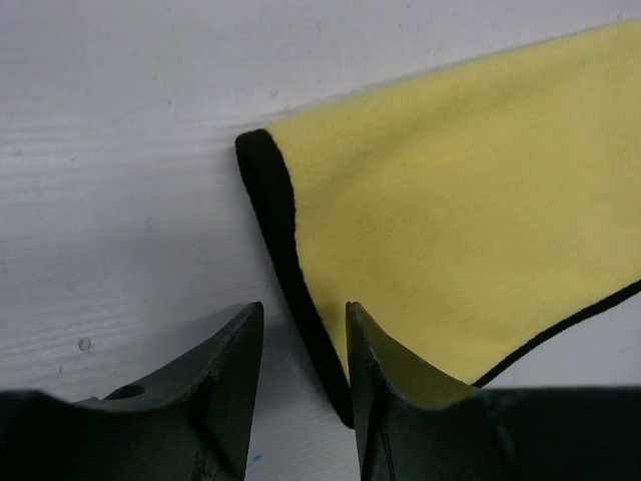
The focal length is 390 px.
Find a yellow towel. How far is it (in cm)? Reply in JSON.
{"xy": [464, 195], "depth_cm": 18.5}
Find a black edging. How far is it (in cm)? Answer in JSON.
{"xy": [263, 170], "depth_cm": 14.4}
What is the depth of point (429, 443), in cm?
4.9
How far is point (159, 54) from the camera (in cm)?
13.5
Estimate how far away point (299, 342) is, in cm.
16.2
